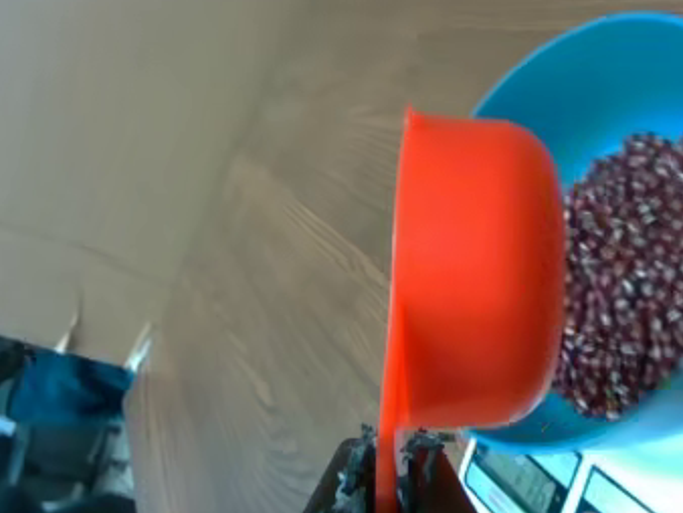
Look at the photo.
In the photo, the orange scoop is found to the right of the gripper.
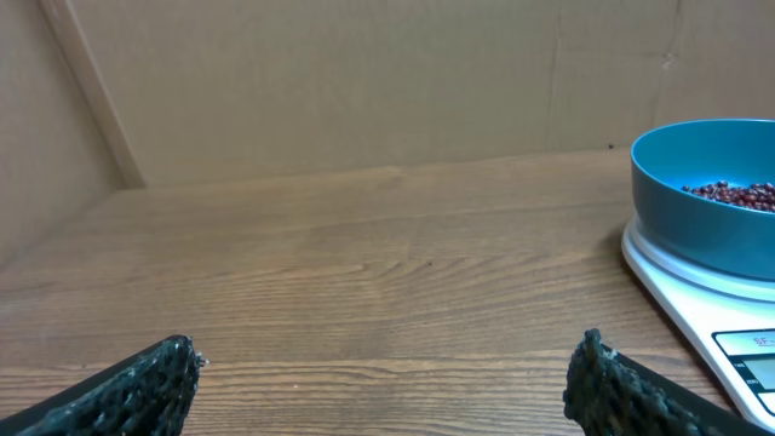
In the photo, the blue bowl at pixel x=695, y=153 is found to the right of the gripper.
